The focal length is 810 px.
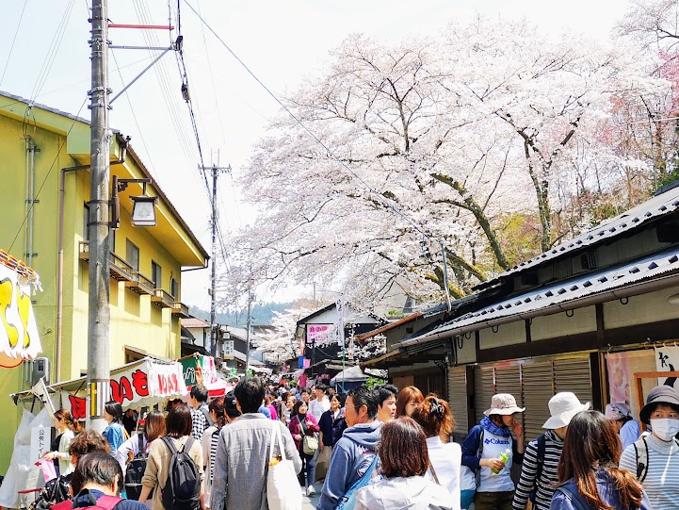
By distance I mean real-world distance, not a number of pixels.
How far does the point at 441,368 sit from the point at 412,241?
416cm

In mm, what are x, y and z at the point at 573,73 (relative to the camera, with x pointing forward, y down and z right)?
(21540, -4901, 6327)

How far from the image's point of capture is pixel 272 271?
2358 cm

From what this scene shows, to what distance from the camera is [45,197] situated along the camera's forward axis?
1614 cm

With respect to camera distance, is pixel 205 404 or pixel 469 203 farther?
pixel 469 203

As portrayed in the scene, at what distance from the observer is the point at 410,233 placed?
71.0 ft

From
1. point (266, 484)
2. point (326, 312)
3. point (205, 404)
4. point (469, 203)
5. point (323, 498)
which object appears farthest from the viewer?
point (326, 312)

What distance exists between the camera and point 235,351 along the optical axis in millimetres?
73364

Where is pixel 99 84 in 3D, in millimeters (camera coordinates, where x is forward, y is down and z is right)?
(12499, -2594, -3644)

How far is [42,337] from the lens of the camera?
1549cm

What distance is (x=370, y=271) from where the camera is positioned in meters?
23.9

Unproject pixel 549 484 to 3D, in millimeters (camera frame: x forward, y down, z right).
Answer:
(6336, 1815, 1667)

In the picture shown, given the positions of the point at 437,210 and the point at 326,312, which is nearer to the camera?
the point at 437,210

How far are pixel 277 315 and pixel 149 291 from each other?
29.4 meters

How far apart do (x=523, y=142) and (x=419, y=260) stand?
13.9ft

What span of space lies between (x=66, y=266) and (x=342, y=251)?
827 centimetres

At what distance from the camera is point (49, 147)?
1633 centimetres

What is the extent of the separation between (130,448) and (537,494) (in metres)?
6.05

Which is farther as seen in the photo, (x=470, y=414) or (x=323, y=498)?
(x=470, y=414)

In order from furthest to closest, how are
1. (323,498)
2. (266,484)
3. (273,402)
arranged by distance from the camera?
(273,402) → (266,484) → (323,498)

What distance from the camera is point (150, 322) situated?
23.4m

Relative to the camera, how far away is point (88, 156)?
16.4 metres

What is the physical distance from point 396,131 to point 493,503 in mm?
15413
